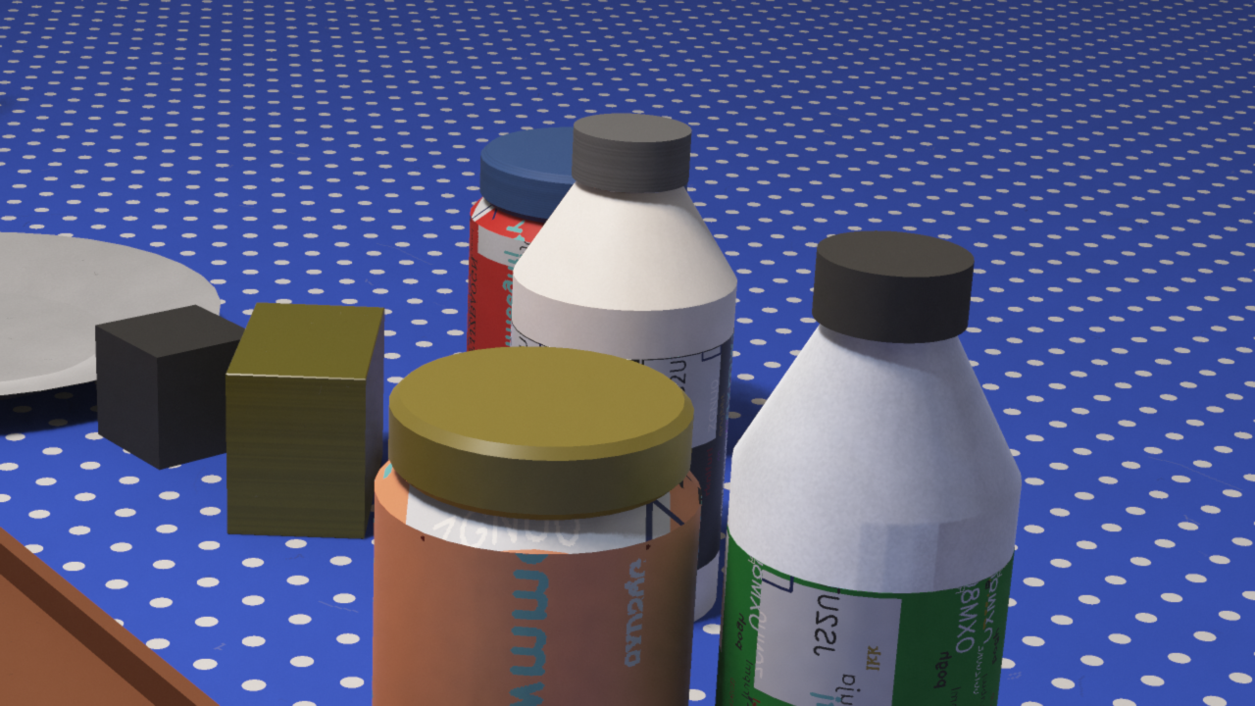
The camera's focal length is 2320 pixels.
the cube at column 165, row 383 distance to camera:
68.5 cm.
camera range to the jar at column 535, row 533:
43.9 cm.
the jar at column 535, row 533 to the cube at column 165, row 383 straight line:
27.4 cm.
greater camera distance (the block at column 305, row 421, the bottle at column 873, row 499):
The block.
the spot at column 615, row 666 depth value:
45.1 cm.
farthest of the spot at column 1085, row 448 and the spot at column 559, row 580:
The spot at column 1085, row 448.
